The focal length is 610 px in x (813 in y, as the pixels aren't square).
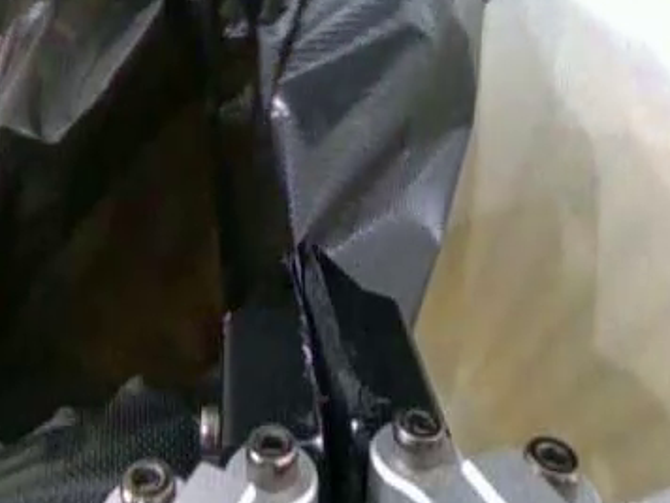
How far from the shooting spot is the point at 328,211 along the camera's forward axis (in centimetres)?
14.0

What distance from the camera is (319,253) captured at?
13.5 cm

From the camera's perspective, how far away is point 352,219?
5.54 inches

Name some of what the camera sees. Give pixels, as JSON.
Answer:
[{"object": "black film", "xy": [352, 106]}]

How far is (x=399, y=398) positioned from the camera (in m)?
0.100

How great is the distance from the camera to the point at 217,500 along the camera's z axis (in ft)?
0.250

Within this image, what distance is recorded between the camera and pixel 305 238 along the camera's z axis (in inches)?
5.38
